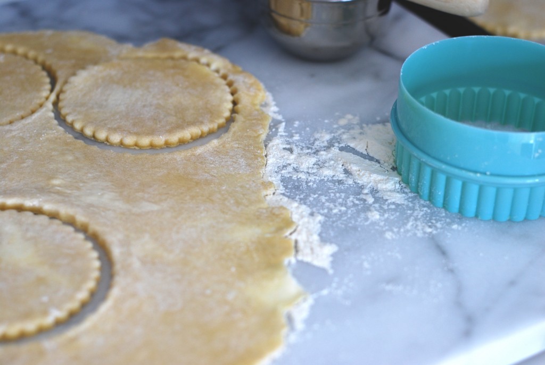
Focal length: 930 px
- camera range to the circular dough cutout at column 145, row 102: 50.7 centimetres.
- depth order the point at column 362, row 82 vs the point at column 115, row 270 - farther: The point at column 362, row 82.
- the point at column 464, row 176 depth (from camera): 42.5 centimetres.
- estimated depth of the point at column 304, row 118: 50.6 centimetres.
